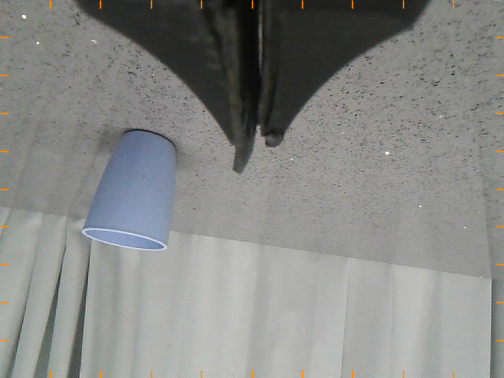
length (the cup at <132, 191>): 12.3cm.
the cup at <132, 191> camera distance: 34.8cm.
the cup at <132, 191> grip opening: 6.9cm.
